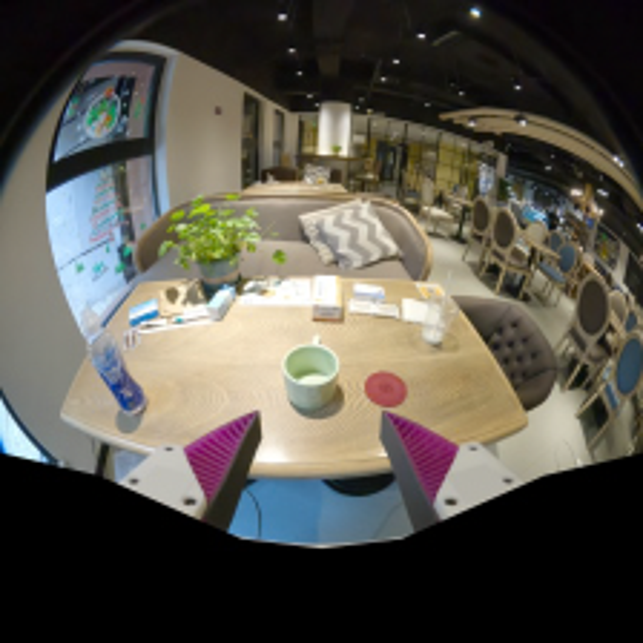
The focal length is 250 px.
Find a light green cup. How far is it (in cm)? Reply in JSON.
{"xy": [311, 371], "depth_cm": 50.1}
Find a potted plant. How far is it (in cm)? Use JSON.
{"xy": [210, 236], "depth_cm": 60.8}
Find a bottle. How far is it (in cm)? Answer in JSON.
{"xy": [130, 394], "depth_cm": 36.1}
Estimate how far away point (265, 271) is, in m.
1.286
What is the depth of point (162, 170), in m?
1.388
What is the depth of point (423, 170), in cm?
521.3
